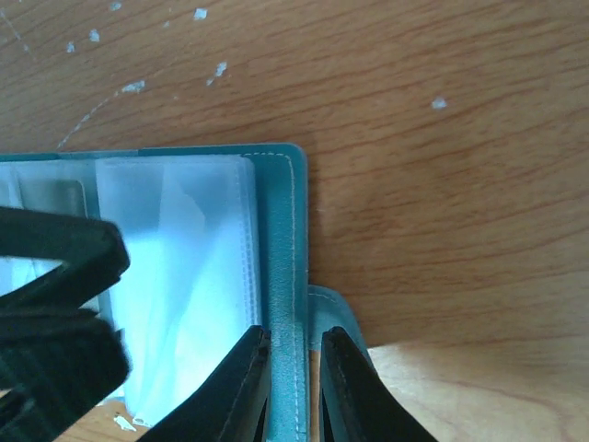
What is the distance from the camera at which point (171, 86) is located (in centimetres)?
11.7

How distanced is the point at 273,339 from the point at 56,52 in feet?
0.431

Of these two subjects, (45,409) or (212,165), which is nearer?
(45,409)

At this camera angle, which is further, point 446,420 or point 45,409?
point 446,420

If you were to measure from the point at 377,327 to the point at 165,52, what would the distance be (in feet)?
0.357

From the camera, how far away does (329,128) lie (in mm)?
100

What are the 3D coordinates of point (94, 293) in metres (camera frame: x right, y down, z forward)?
(-0.055, 0.020, 0.098)

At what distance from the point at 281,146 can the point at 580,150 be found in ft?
0.237

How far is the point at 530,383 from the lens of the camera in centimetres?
9.2

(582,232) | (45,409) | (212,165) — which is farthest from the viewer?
(212,165)

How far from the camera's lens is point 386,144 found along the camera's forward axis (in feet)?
0.313

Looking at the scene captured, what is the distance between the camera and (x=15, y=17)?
0.138 meters

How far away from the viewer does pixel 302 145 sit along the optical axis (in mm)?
104

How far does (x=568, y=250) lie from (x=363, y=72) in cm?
6.6

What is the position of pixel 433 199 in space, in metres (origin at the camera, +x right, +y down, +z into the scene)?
(0.036, -0.005, 0.093)

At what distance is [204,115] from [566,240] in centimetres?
10.5

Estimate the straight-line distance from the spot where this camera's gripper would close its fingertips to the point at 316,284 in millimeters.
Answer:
20

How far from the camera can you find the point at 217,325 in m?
0.114

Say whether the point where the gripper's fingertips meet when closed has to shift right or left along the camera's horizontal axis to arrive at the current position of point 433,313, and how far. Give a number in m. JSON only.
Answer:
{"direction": "right", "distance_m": 0.037}

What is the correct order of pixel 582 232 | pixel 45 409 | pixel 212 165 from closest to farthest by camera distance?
pixel 45 409 < pixel 582 232 < pixel 212 165

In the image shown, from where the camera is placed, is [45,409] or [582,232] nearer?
[45,409]

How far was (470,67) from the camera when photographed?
0.085m

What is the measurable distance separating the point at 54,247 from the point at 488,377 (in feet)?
0.385

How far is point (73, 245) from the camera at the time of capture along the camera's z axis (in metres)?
0.090

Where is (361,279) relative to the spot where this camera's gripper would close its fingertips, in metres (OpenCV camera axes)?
(0.018, -0.015, 0.009)

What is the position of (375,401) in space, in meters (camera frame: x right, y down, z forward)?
(0.013, 0.029, 0.057)

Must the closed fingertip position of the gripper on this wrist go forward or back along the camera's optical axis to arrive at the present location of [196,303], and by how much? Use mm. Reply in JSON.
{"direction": "forward", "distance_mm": 20}
